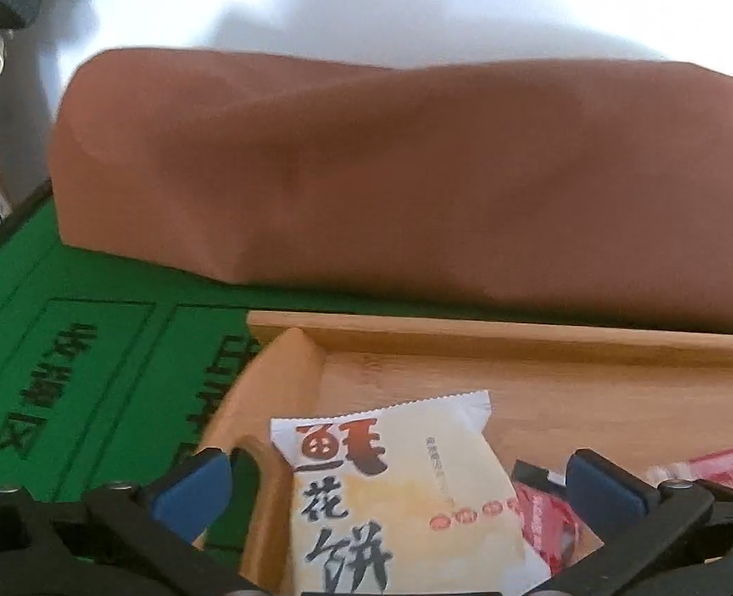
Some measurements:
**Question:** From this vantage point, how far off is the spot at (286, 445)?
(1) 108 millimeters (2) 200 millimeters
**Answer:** (2)

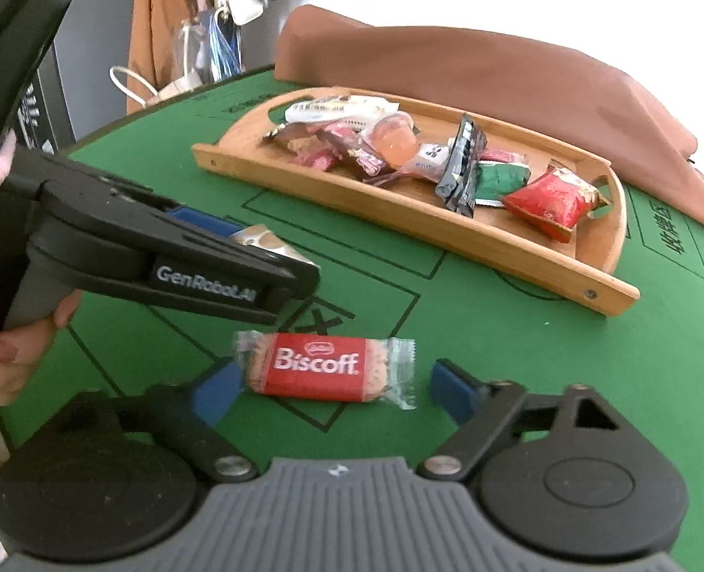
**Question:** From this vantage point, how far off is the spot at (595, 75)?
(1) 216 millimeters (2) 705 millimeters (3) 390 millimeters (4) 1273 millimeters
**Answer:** (3)

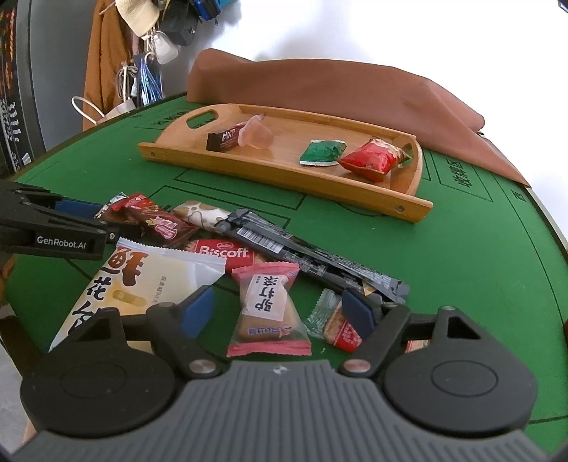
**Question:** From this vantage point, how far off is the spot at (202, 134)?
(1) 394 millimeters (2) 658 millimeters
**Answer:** (1)

